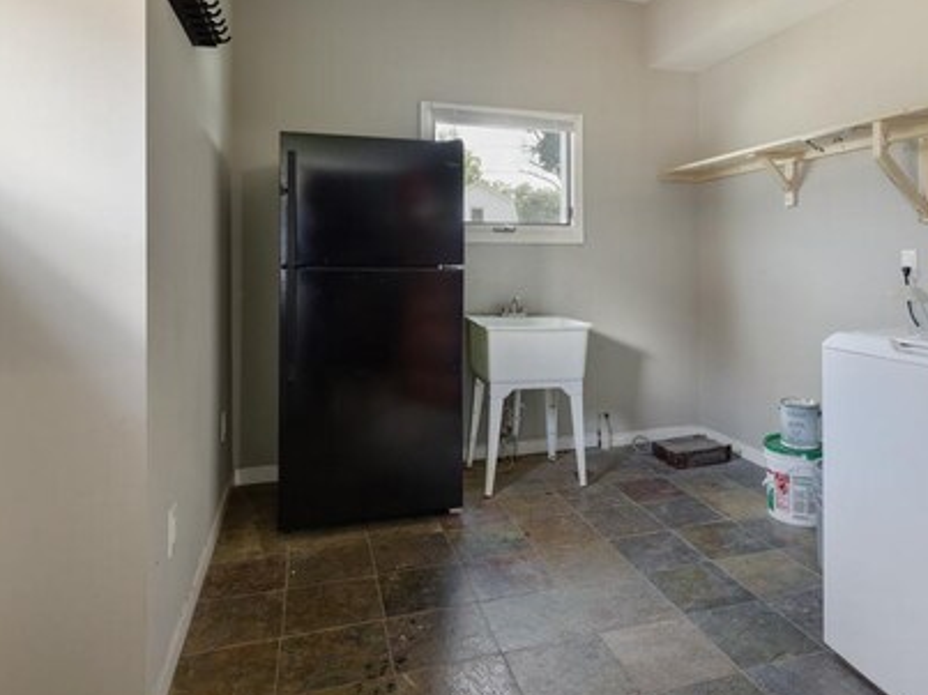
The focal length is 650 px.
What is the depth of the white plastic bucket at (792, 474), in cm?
262.7
